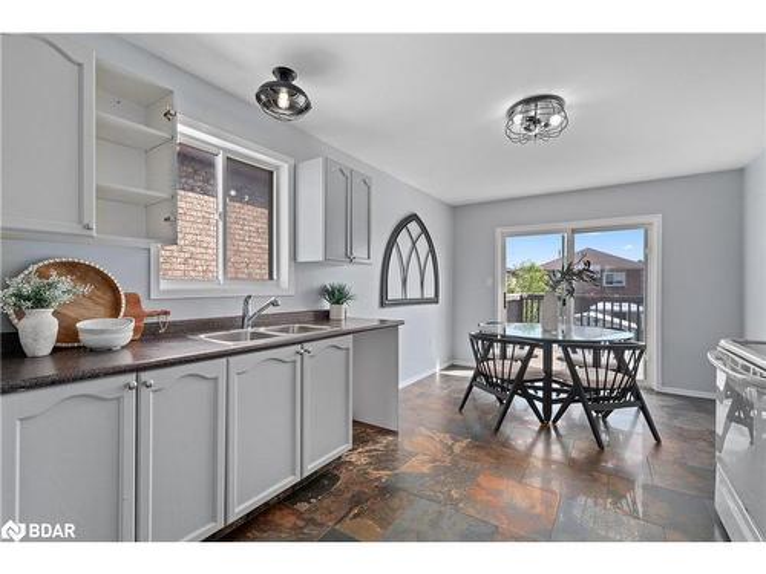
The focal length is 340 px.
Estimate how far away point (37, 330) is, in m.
1.300
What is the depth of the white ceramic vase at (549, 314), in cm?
309.8
